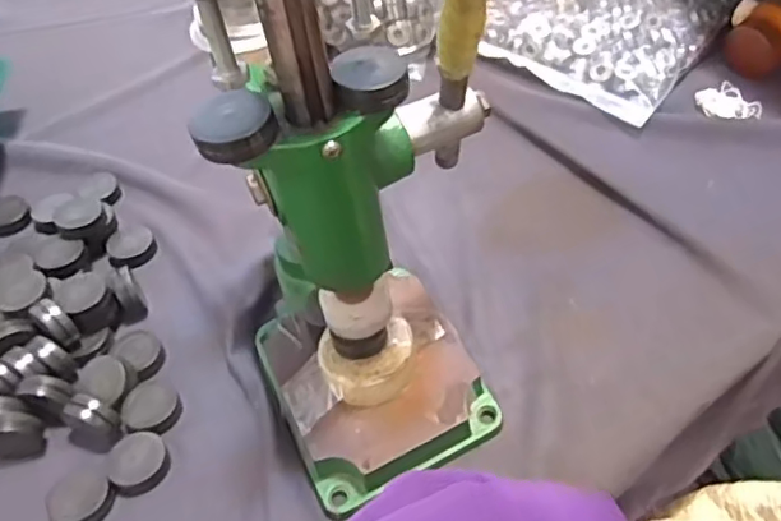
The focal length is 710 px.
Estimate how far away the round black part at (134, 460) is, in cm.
42.2
